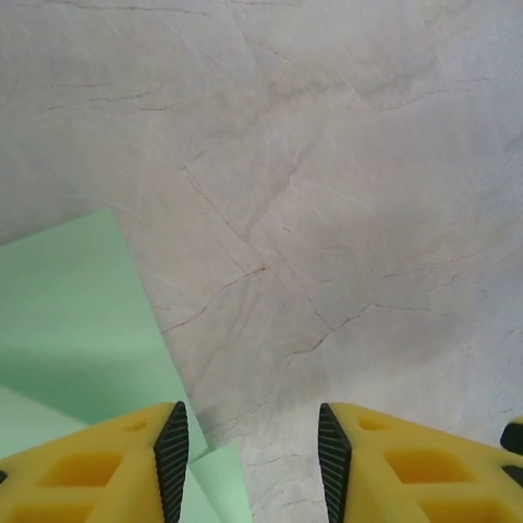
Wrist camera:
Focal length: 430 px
Input: how much left or right till im lined up with the green paper located at (217,471)
(in centimeters)
Output: I'd say 1.4 centimetres to the left.
Input: Report the distance the green paper located at (217,471) lies ahead of the fingertips along the gripper's heading. (in centimeters)
Output: Something like 5.8 centimetres.
Input: wrist view, fingers at the green paper located at (217,471), up or down?
Output: Down, as the camera sees it.
